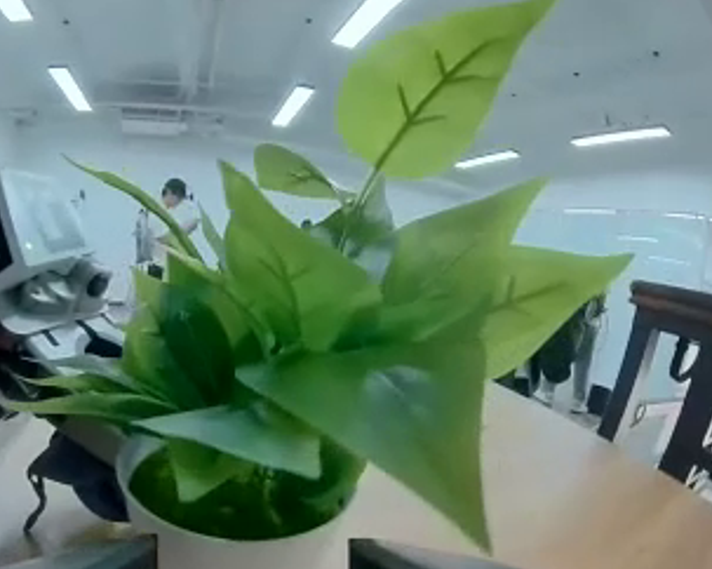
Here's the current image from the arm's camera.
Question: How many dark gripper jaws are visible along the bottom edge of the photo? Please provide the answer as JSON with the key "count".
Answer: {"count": 2}

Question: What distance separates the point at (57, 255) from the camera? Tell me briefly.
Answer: Depth: 155 millimeters.

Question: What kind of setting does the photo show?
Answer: An indoor room with white walls

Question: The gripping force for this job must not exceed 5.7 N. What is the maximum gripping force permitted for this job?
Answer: The maximum permitted gripping force is 5.7 N.

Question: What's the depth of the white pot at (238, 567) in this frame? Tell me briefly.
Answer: Depth: 104 millimeters.

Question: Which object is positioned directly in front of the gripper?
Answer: A leafy green plant in a pot

